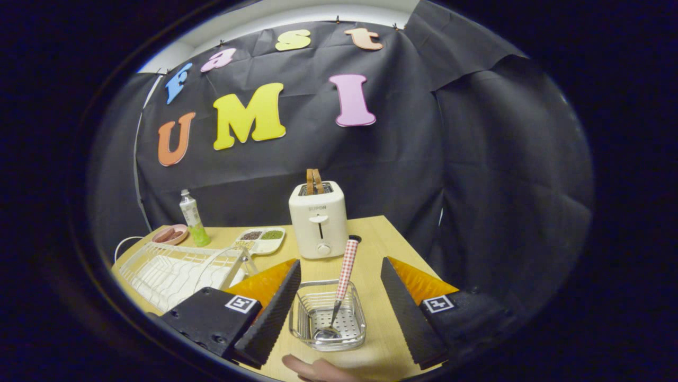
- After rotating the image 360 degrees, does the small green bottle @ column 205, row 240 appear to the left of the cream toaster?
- Yes
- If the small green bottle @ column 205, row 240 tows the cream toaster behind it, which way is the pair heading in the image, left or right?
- Left
